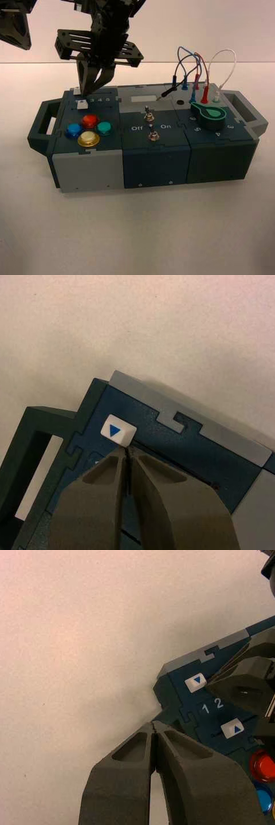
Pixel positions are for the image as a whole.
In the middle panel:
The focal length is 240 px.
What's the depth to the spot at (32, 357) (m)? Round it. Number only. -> 0.26
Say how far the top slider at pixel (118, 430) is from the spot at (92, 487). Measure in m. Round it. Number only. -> 0.06
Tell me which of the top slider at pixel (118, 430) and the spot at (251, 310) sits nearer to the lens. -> top slider at pixel (118, 430)
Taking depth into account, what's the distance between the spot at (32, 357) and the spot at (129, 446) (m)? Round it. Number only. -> 0.18
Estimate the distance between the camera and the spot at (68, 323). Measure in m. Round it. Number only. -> 0.25
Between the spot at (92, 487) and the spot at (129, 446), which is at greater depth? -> spot at (129, 446)
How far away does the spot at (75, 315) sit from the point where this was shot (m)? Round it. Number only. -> 0.25
